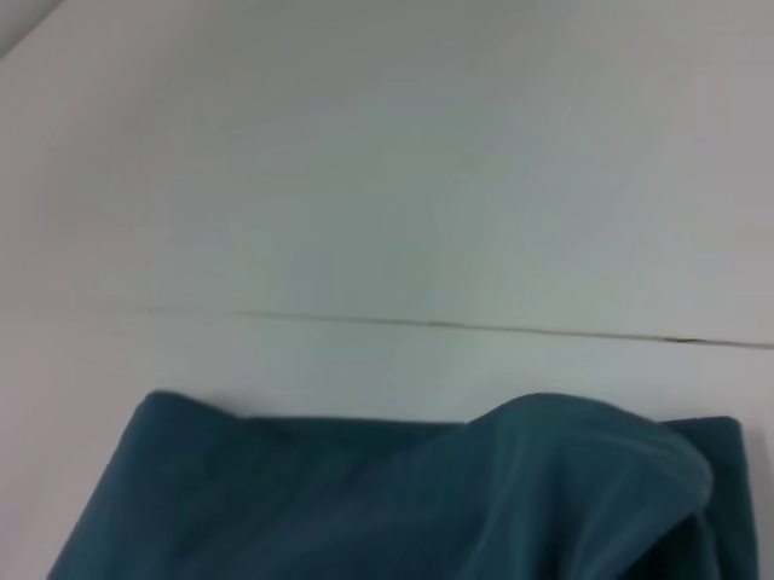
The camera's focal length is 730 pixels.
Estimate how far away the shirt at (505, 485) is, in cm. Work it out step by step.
True span ≈ 24.4 cm
Opposite edges: (98, 485), (749, 485)
Span in the image = 749 - 98 = 651 px
Distance = focal length × true span / span in the image = 730 × 24.4 / 651 = 27.4 cm
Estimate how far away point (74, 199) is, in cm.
54.0
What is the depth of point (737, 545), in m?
0.246
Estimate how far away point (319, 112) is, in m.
0.530
